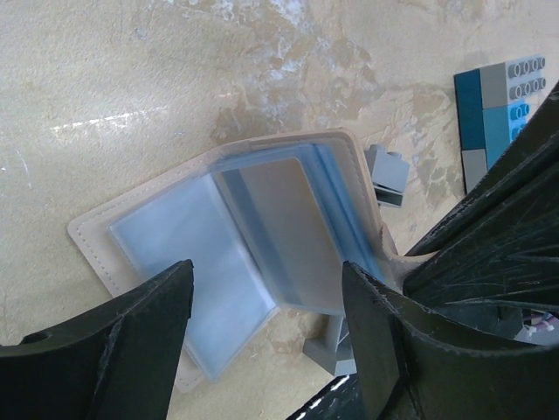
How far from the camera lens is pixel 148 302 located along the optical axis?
0.097 meters

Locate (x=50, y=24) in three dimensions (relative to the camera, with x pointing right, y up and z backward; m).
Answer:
(-0.093, 0.074, -0.133)

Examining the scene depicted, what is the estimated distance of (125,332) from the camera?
83 mm

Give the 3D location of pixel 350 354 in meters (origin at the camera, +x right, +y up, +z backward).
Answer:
(0.040, -0.087, -0.207)

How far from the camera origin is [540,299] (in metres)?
0.109

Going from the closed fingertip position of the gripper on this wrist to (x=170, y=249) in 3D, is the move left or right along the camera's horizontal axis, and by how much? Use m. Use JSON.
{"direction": "left", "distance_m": 0.047}

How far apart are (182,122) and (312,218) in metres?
0.079

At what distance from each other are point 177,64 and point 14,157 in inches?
3.11

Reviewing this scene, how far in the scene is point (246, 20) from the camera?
6.97 inches

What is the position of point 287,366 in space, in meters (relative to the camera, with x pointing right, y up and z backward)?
(0.002, -0.098, -0.218)

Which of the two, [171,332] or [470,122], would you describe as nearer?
[171,332]

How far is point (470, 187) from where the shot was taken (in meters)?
0.303

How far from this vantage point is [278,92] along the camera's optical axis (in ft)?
0.630

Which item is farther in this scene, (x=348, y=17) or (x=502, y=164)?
(x=348, y=17)

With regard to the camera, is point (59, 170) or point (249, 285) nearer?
point (59, 170)

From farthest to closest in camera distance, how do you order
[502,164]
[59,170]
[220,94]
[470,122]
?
1. [470,122]
2. [220,94]
3. [59,170]
4. [502,164]

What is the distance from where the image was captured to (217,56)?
0.561 feet

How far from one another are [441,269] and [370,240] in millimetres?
32

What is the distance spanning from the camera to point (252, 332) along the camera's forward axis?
0.198 m

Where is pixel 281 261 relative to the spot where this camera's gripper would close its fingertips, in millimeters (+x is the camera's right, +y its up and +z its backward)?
(6, -1, -29)

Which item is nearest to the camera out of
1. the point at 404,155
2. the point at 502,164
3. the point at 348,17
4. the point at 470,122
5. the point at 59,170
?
the point at 502,164

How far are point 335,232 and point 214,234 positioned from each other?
0.214 ft

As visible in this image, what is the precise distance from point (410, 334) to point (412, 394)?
0.012 m

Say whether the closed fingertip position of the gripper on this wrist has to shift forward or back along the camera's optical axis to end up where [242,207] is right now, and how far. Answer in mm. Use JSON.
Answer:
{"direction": "forward", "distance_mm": 26}

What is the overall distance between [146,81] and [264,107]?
0.062 meters

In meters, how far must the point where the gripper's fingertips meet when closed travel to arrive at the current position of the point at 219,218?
0.044

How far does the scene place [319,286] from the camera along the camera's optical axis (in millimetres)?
170
